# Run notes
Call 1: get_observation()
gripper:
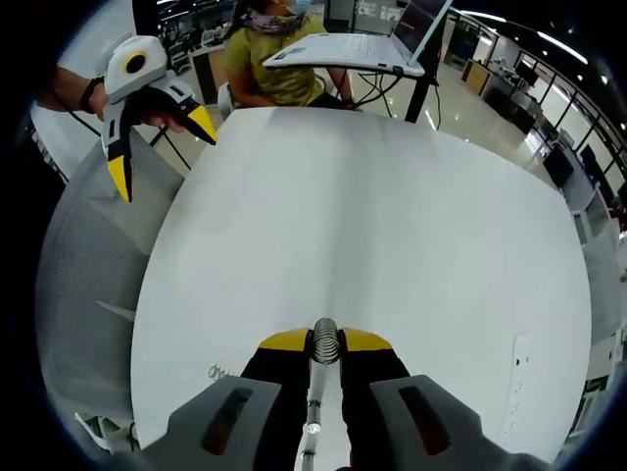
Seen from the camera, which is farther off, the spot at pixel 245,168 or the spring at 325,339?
The spot at pixel 245,168.
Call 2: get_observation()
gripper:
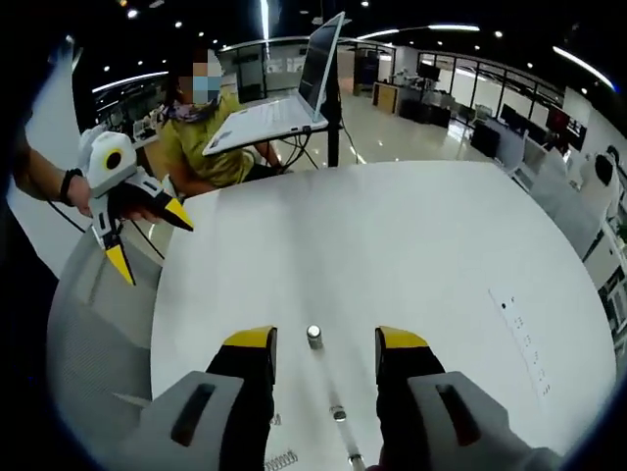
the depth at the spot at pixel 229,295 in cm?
28.5 cm.
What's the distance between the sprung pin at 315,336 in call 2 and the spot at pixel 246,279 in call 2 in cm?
16.0 cm.
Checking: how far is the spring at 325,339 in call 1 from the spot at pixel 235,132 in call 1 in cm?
40.5 cm.
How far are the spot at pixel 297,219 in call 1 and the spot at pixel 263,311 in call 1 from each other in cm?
12.1 cm.
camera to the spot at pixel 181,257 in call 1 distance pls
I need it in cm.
23.4 cm.
